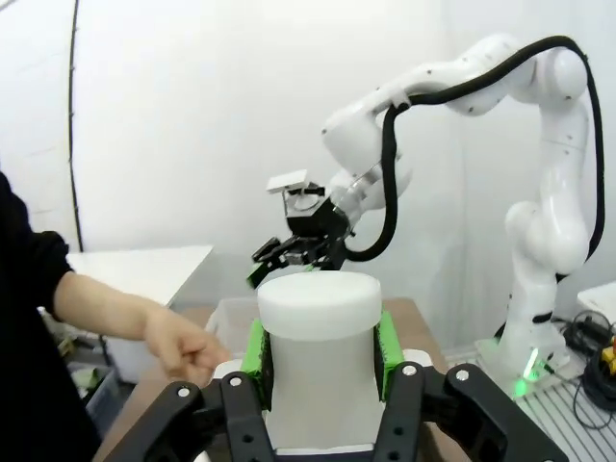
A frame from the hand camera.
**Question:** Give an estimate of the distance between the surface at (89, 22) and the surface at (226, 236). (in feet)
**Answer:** 4.3 feet

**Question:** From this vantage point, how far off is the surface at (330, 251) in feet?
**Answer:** 1.7 feet

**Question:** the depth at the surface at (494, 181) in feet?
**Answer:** 5.3 feet

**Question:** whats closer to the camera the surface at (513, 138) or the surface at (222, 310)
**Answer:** The surface at (222, 310)

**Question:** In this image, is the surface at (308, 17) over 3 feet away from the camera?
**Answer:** Yes

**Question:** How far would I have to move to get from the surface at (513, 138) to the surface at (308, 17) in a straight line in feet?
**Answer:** 3.8 feet

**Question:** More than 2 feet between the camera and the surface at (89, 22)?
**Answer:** Yes

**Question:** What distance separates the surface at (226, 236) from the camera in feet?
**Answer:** 5.1 feet

